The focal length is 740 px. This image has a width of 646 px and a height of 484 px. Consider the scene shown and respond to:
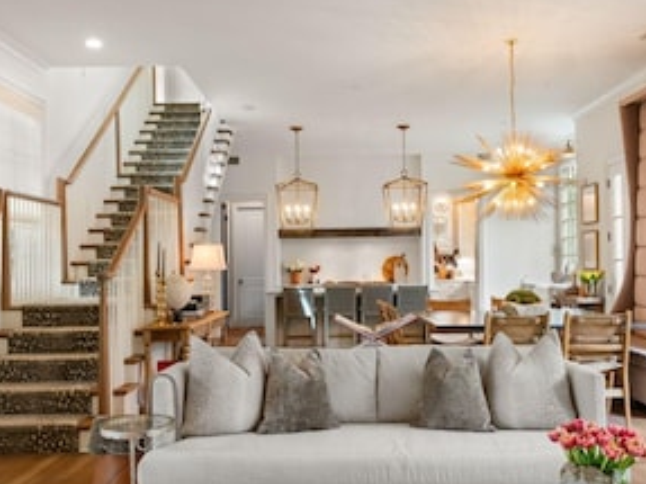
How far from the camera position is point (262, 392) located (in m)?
3.73

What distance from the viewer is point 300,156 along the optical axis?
12887 millimetres

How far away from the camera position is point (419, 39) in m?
6.54

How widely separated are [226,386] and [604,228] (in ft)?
21.6

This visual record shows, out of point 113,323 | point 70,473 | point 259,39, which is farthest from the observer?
point 259,39

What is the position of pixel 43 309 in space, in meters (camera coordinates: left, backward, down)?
(2.34, -6.24, 0.57)

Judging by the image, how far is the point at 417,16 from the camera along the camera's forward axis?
19.6 ft

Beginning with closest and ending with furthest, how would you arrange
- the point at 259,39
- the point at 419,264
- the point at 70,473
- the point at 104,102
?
1. the point at 70,473
2. the point at 259,39
3. the point at 104,102
4. the point at 419,264

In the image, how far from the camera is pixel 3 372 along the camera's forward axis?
5.77 meters

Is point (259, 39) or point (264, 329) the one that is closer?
point (259, 39)

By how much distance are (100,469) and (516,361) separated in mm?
2195

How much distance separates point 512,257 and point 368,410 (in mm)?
9355

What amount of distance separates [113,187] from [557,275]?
6.08 meters

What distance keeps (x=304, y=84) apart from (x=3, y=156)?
3.23 m

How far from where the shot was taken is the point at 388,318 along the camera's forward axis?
757cm

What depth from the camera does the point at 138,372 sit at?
6.09m

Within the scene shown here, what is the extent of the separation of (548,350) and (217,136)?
23.2 ft

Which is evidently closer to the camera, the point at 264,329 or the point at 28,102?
the point at 28,102

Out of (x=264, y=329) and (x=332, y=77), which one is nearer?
(x=332, y=77)

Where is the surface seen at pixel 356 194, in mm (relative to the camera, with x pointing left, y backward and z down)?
(-591, -12843, -806)

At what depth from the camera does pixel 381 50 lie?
689 centimetres

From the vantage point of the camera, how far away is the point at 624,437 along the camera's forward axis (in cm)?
199

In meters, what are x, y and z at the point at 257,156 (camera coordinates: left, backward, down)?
(1.12, -12.78, -1.46)
